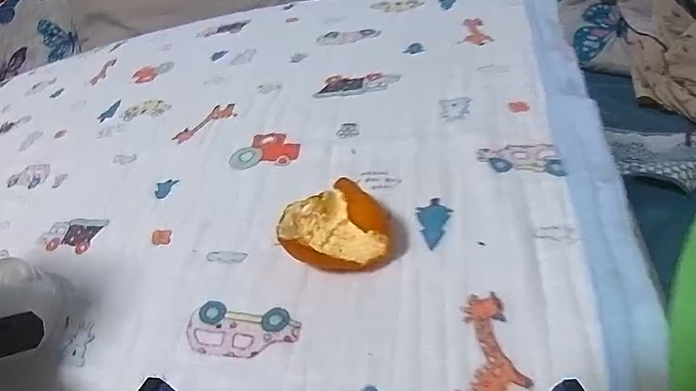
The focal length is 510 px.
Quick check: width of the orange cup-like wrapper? 0.046 meters.
